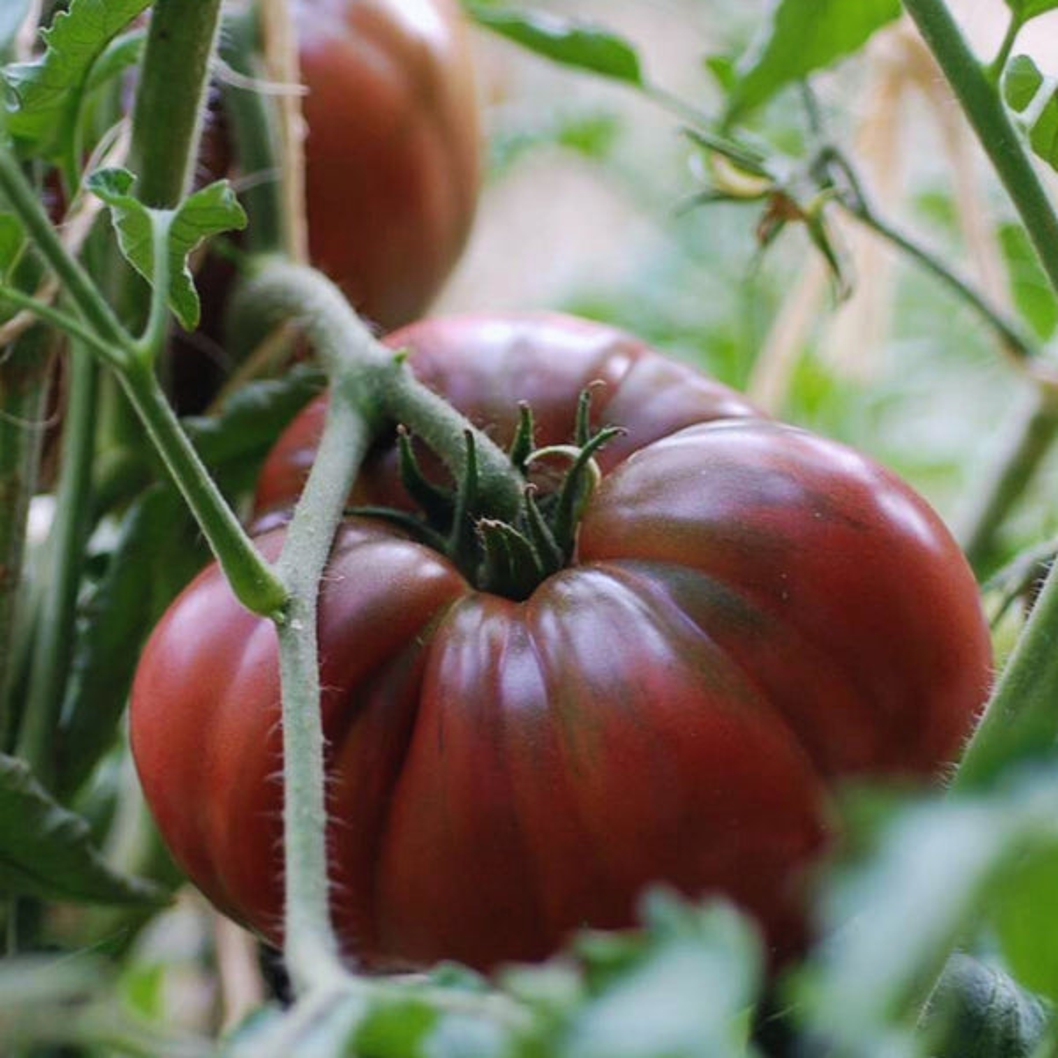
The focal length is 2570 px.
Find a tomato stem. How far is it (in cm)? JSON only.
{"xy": [304, 692], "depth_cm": 27.8}
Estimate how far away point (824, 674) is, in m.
0.302
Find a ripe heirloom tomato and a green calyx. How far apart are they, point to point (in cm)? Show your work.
Ripe heirloom tomato: at (577, 676), depth ~ 29.8 cm
Green calyx: at (491, 535), depth ~ 31.6 cm
Difference across the image ~ 1.9 cm
Depth difference = 31.6 - 29.8 = 1.8 cm
Total distance = sqrt(difference across the image**2 + depth difference**2) = sqrt(1.9**2 + 1.8**2) = 2.6 cm
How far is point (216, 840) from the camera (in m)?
0.310
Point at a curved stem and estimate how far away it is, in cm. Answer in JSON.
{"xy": [60, 575], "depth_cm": 37.3}
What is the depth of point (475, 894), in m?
0.298
